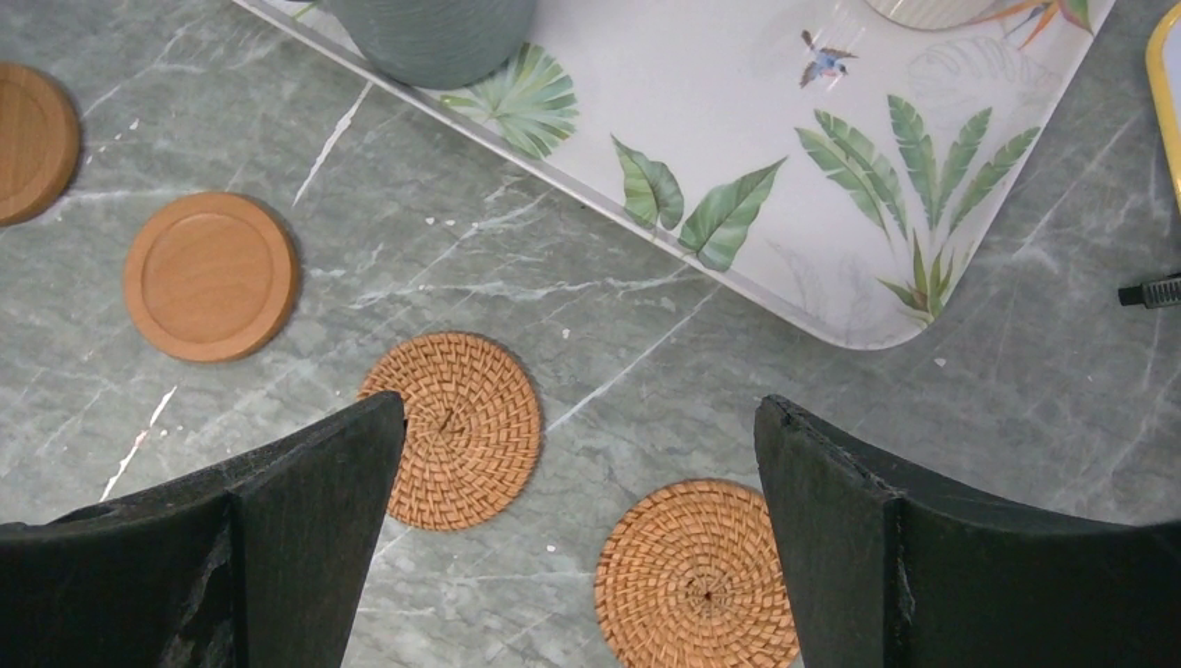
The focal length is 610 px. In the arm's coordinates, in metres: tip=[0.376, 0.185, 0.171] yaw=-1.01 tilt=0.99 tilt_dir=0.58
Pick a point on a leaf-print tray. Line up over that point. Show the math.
Leaf-print tray: pixel (797, 135)
Going straight down, the gripper lands at: (603, 405)
Gap right in the image ≈ 0.101 m
Gap up in the image ≈ 0.138 m
Image right, in the arm's axes = (cos(yaw), sin(yaw)) = (cos(-1.01), sin(-1.01)) = (0.532, -0.847)
Image up, in the arm's axes = (-sin(yaw), cos(yaw)) = (0.847, 0.532)
Move = gap right × image right + gap up × image up = 0.101 × (0.532, -0.847) + 0.138 × (0.847, 0.532) = (0.171, -0.012) m
Goal = tip + move = (0.376, 0.185) + (0.171, -0.012) = (0.547, 0.173) m
Distance to move = √(0.171² + (-0.012)²) = 0.171 m
Lined up already (within 0.02 m)? 0.171 ≥ 0.02, so no
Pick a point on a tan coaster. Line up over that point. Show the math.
Tan coaster: pixel (457, 379)
Going straight down, the gripper lands at: (603, 405)
Gap right in the image ≈ -0.074 m
Gap up in the image ≈ 0.014 m
Image right, in the arm's axes = (cos(yaw), sin(yaw)) = (cos(-1.01), sin(-1.01)) = (0.532, -0.847)
Image up, in the arm's axes = (-sin(yaw), cos(yaw)) = (0.847, 0.532)
Move = gap right × image right + gap up × image up = -0.074 × (0.532, -0.847) + 0.014 × (0.847, 0.532) = (-0.028, 0.070) m
Goal = tip + move = (0.376, 0.185) + (-0.028, 0.070) = (0.348, 0.255) m
Distance to move = √((-0.028)² + 0.070²) = 0.075 m
Lined up already (within 0.02 m)? 0.075 ≥ 0.02, so no
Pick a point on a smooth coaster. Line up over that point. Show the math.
Smooth coaster: pixel (210, 270)
Going straight down, the gripper lands at: (603, 405)
Gap right in the image ≈ -0.204 m
Gap up in the image ≈ 0.070 m
Image right, in the arm's axes = (cos(yaw), sin(yaw)) = (cos(-1.01), sin(-1.01)) = (0.532, -0.847)
Image up, in the arm's axes = (-sin(yaw), cos(yaw)) = (0.847, 0.532)
Move = gap right × image right + gap up × image up = -0.204 × (0.532, -0.847) + 0.070 × (0.847, 0.532) = (-0.049, 0.210) m
Goal = tip + move = (0.376, 0.185) + (-0.049, 0.210) = (0.327, 0.395) m
Distance to move = √((-0.049)² + 0.210²) = 0.216 m
Lined up already (within 0.02 m)? 0.216 ≥ 0.02, so no
